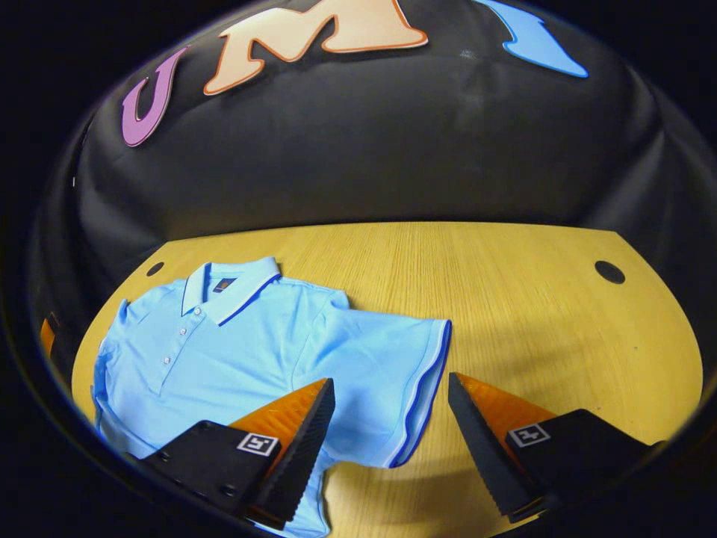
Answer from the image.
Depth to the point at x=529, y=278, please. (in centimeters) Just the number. 24.5
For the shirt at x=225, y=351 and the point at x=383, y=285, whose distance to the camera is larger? point at x=383, y=285
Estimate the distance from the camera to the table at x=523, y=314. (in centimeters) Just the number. 20.2
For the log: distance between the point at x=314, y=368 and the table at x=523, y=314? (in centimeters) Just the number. 21.6
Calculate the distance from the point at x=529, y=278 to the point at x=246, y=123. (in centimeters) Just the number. 50.8
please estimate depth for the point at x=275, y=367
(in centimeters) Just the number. 19.4
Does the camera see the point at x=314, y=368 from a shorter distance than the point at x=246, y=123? yes
